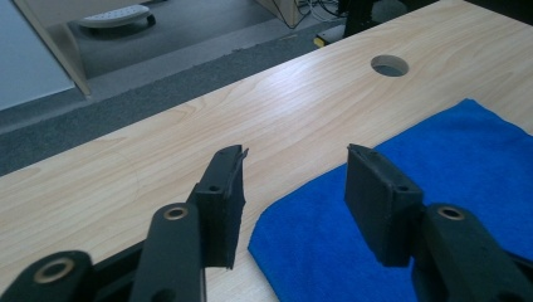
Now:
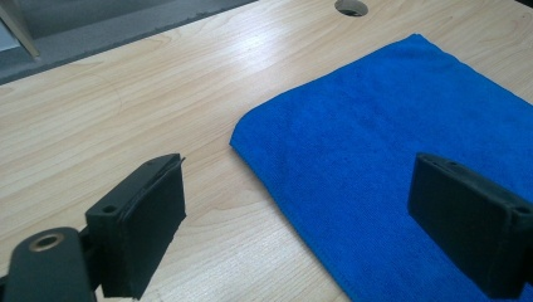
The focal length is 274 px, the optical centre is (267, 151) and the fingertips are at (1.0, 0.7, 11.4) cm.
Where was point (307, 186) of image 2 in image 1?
out of view
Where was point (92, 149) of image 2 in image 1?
[103, 245]
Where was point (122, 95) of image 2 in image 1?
[141, 177]
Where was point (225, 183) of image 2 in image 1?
[241, 299]
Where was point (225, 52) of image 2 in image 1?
[250, 124]
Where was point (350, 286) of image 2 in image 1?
out of view
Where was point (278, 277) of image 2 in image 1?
out of view
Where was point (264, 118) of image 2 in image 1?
[289, 215]
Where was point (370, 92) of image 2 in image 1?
[414, 176]
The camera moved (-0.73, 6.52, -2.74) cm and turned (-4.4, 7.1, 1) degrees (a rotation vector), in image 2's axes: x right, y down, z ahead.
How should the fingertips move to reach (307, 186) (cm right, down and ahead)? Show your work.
Match in image 1: out of view, so can't triangulate
Estimated depth ~ 22.6 cm
Right of the camera = (x - centre x) * depth / focal length = (307 - 267) * 22.6 / 274 = 3.3 cm
Down from the camera = (y - centre y) * depth / focal length = (186 - 151) * 22.6 / 274 = 2.9 cm
Offset = (right, down, depth) - fingertips = (3.3, 2.9, 22.6) - (1.0, 0.7, 11.4) = (2.3, 2.2, 11.2) cm
Would the fingertips close on that exact spot? no
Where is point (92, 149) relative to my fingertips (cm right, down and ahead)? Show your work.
Match in image 1: (103, 245)
Lens distortion: small
With the camera's turn undone = (103, 245) rotated by (4.4, -7.1, -1) degrees = (60, 232)
Disparity in y = 232 - 149 = 83 px
Pixels from centre = 232 - 151 = 81 px
Depth = (focal length * move down - pixels from centre * move ahead) / disparity = (274 * 6.52 - 81 * (-2.74)) / 83 = (1786.48 - (-221.94)) / 83 = 2008.42 / 83 = 24.2 cm
Right of the camera = (x - centre x) * depth / focal length = (92 - 267) * 24.2 / 274 = -15.5 cm
Down from the camera = (y - centre y) * depth / focal length = (149 - 151) * 24.2 / 274 = -0.2 cm
Offset = (right, down, depth) - fingertips = (-15.5, -0.2, 24.2) - (1.0, 0.7, 11.4) = (-16.5, -0.9, 12.8) cm
Would the fingertips close on that exact spot? no
